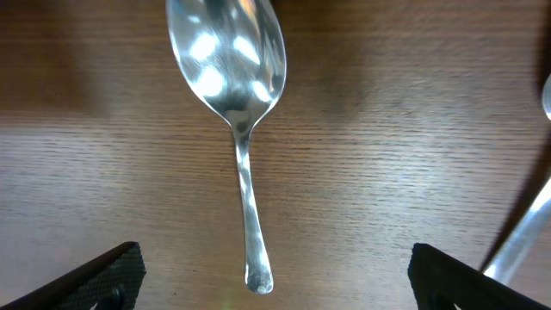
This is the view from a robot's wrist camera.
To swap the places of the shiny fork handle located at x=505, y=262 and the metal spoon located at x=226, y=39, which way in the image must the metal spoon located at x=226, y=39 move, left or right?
Right

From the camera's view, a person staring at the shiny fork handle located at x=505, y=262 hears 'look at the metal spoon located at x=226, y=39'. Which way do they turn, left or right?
Left

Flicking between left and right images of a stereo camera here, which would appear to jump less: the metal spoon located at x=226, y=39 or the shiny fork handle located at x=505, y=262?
The shiny fork handle

